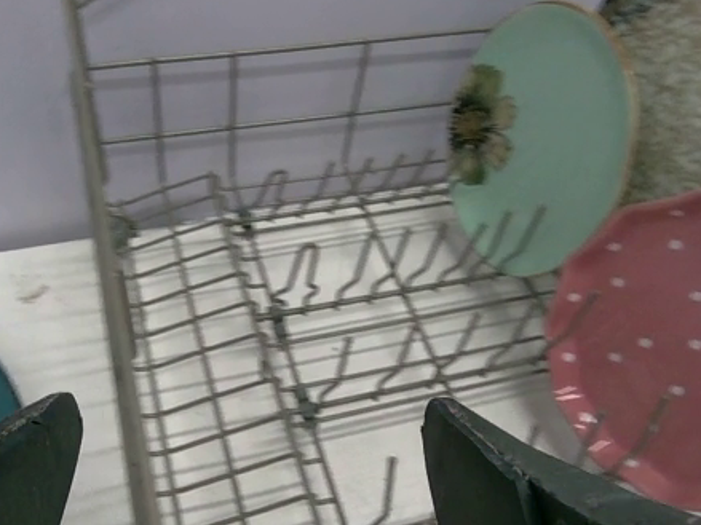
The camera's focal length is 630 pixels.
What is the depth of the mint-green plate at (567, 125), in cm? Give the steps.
Actual size ~ 18.9 cm
Opposite edges: (518, 274), (574, 5)
Size in the image = sqrt((574 - 518)**2 + (274 - 5)**2) = 275 px
Depth = focal length * actual size / size in the image = 630 * 18.9 / 275 = 43.3 cm
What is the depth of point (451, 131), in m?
0.556
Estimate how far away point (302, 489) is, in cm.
44.1
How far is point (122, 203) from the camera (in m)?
0.544
